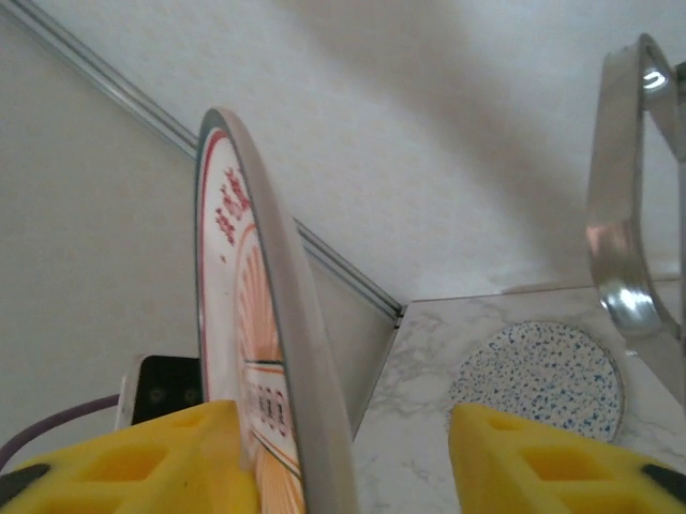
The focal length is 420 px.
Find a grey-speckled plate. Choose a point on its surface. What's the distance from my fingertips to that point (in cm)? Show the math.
Where the fingertips would meet: at (345, 423), depth ≈ 9.3 cm
Grey-speckled plate: at (543, 372), depth ≈ 59.6 cm
Ahead = object depth − fingertip depth = 59.6 − 9.3 = 50.3 cm
Right of the fingertips ≈ 28.6 cm
Down from the fingertips ≈ 12.3 cm
Straight-line distance = √(ahead² + right² + down²) = √(50.3² + 28.6² + 12.3²) = 59.2 cm
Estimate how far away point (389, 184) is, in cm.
63.6
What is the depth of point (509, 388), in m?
0.622
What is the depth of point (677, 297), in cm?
53.8
